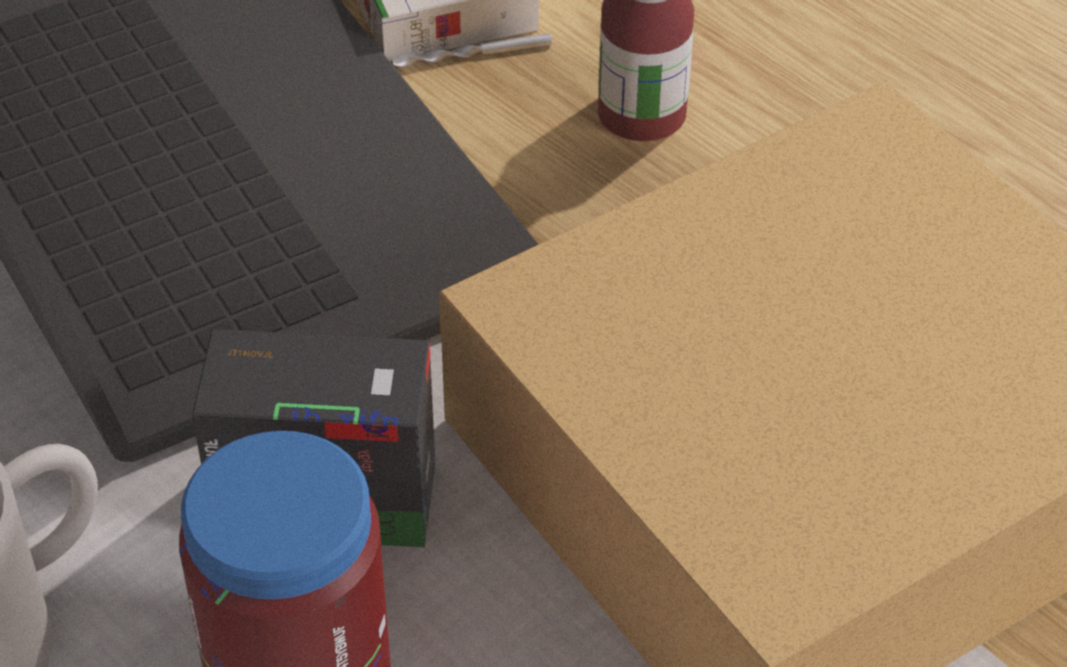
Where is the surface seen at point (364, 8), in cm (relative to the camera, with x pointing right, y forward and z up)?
(-8.8, 110.3, 17.0)

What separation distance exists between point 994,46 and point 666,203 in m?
0.287

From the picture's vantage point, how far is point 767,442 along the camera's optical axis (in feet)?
2.657

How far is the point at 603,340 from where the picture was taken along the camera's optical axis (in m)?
0.845

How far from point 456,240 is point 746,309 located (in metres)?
0.178

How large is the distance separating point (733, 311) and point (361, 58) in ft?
0.983

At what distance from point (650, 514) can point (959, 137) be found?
0.354 m

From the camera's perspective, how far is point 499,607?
2.814 ft

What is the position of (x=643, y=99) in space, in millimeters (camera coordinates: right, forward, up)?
(53, 1027, 114)

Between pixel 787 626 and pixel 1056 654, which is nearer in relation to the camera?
pixel 787 626

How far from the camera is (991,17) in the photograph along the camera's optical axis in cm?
111.4

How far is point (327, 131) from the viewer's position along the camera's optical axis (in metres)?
1.031

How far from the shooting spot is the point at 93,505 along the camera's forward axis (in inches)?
33.26

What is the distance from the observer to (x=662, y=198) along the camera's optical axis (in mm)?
900

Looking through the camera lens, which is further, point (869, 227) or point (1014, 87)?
point (1014, 87)

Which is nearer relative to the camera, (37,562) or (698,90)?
(37,562)

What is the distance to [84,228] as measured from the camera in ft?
3.229
